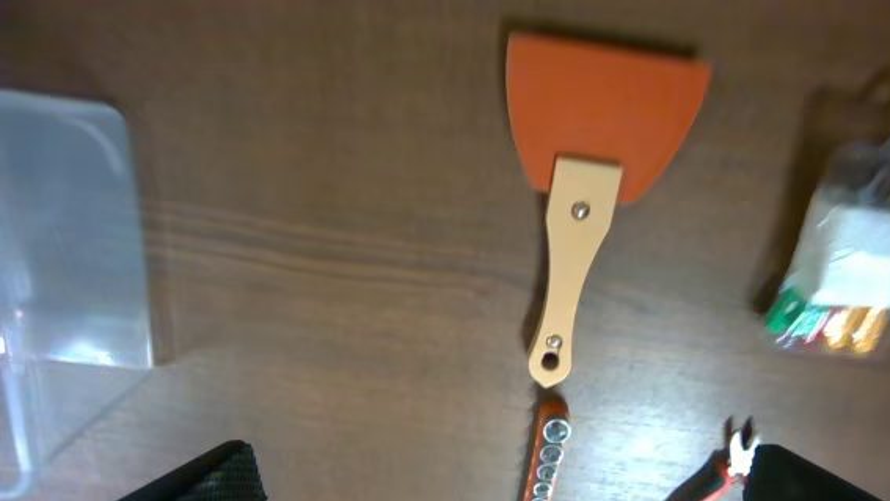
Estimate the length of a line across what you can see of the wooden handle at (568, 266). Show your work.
Actual size ≈ 12.8 cm
Edge pixels: (545, 387), (589, 162)
Size in pixels = √((589 − 545)² + (387 − 162)²) = 229 px
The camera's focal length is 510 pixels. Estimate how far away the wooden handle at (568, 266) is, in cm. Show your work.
Depth = focal length × actual size / size in pixels = 510 × 12.8 / 229 = 28.5 cm
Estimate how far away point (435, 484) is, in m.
0.341
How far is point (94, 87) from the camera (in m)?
0.271
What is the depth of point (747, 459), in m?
0.319
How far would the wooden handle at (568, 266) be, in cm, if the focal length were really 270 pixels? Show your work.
Depth = focal length × actual size / size in pixels = 270 × 12.8 / 229 = 15.1 cm
